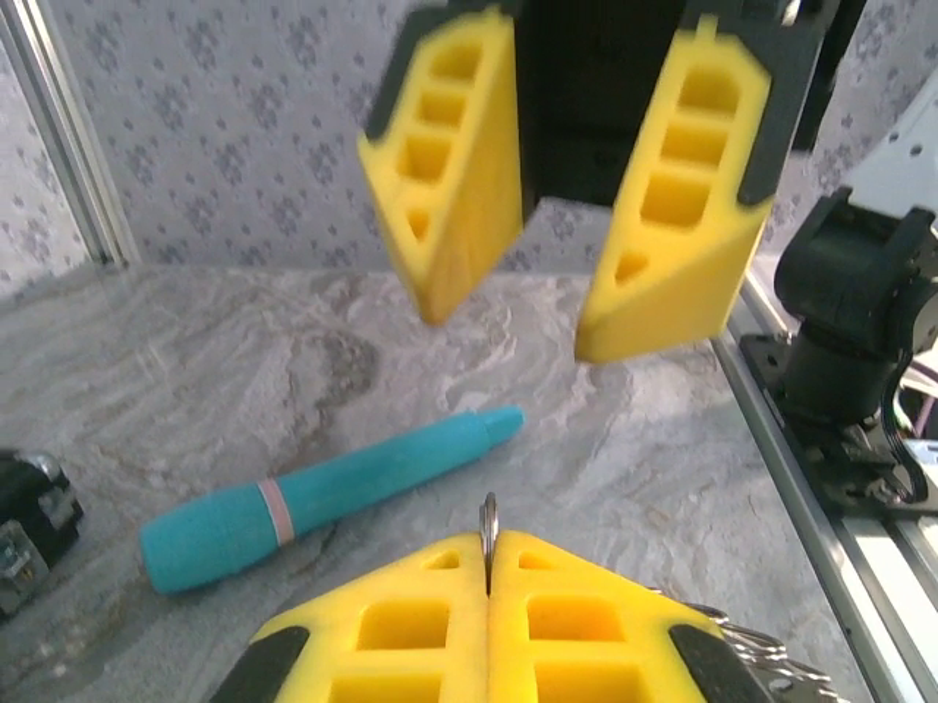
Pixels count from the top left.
the teal pen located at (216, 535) approach depth from the fingertips ... 151 mm.
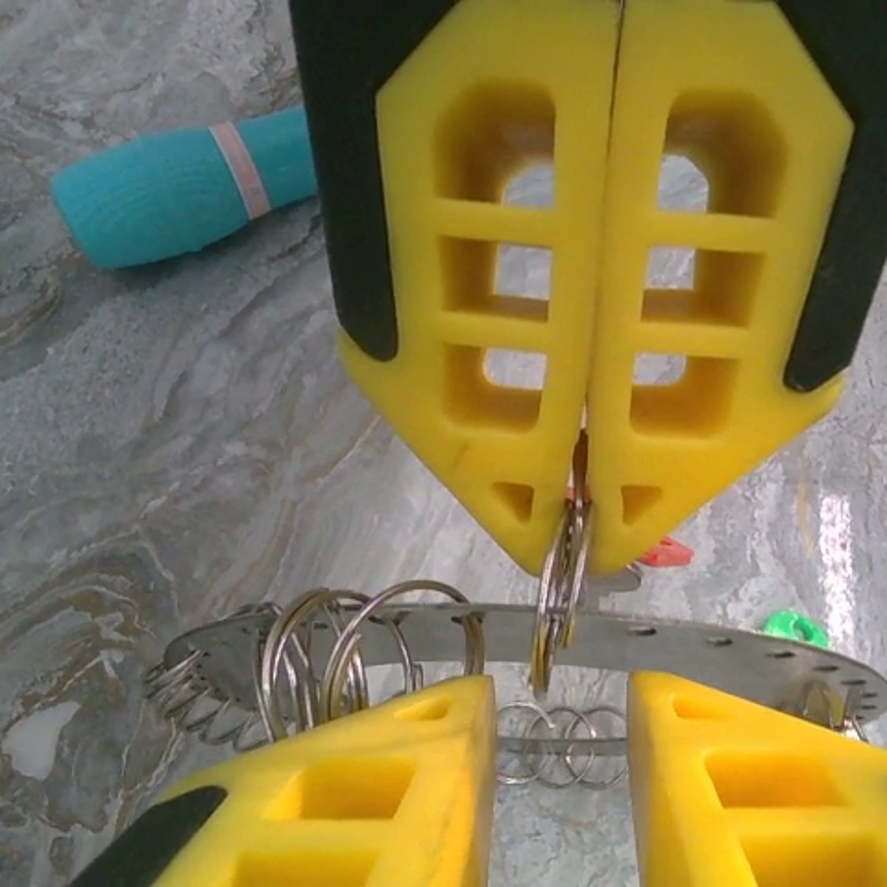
the teal pen-like cylinder approach depth from the fingertips ... 209 mm.
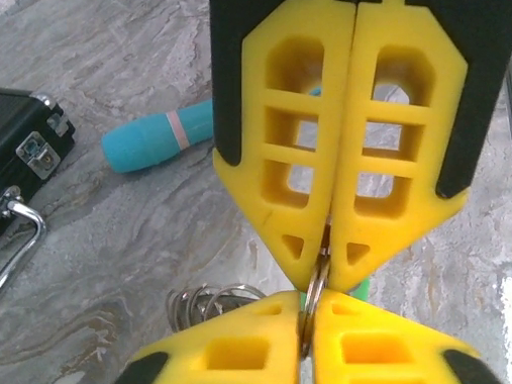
the black case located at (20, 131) approach depth from the fingertips ... 245 mm.
